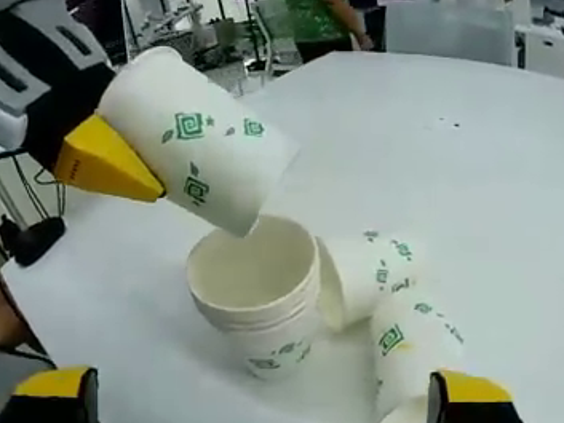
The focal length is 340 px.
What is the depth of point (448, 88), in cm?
64.0
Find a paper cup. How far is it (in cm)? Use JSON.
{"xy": [218, 160], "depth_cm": 13.6}
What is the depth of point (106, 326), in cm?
28.8
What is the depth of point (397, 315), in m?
0.18
